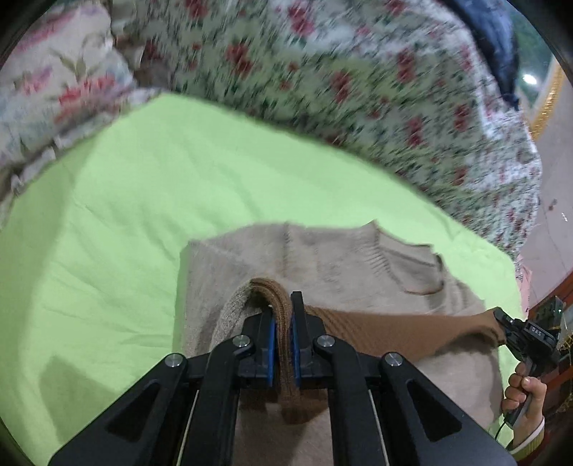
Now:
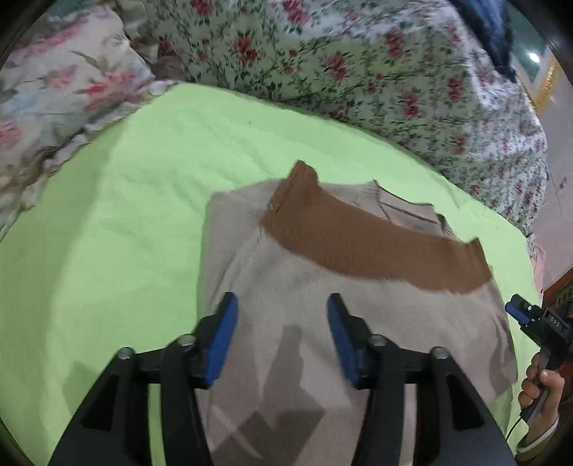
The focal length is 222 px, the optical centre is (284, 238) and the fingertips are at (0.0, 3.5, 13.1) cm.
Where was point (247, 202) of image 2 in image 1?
[229, 255]
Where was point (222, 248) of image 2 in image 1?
[200, 312]
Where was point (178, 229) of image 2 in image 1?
[148, 282]
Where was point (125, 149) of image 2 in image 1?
[94, 173]
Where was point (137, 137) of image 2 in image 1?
[108, 158]
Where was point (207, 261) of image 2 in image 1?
[183, 326]
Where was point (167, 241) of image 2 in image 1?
[135, 296]
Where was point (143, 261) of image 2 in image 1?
[110, 317]
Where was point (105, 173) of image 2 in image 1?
[70, 201]
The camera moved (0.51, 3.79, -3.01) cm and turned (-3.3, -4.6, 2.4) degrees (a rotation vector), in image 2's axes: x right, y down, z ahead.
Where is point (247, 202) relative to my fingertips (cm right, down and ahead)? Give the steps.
In image 1: (229, 255)
Lens distortion: small
With the camera's turn undone = (229, 255) rotated by (3.3, 4.6, -2.4) degrees = (248, 244)
Shift in y = 244 - 202 = 42 px
Pixels from centre = 244 - 238 = 6 px
Depth = (focal length × move down - pixels from centre × move ahead) / shift = (222 × 3.79 - 6 × (-3.01)) / 42 = (841.38 - (-18.06)) / 42 = 859.44 / 42 = 20.5 cm
Right of the camera = (x - centre x) × depth / focal length = (247 - 284) × 20.5 / 222 = -3.4 cm
Down from the camera = (y - centre y) × depth / focal length = (202 - 238) × 20.5 / 222 = -3.3 cm
Offset = (right, down, depth) - fingertips = (-3.4, -3.3, 20.5) - (0.0, 3.5, 13.1) = (-3.4, -6.8, 7.4) cm
Between the fingers? no
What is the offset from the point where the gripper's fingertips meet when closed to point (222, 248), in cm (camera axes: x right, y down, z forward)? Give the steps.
In image 1: (200, 312)
Lens distortion: too large to triangulate
Depth by eye ≈ 18.2 cm
Right of the camera ≈ -5.3 cm
Down from the camera ≈ 0.8 cm
Offset = (right, down, depth) - fingertips = (-5.3, 0.8, 18.2) - (0.0, 3.5, 13.1) = (-5.3, -2.7, 5.1) cm
Between the fingers? no
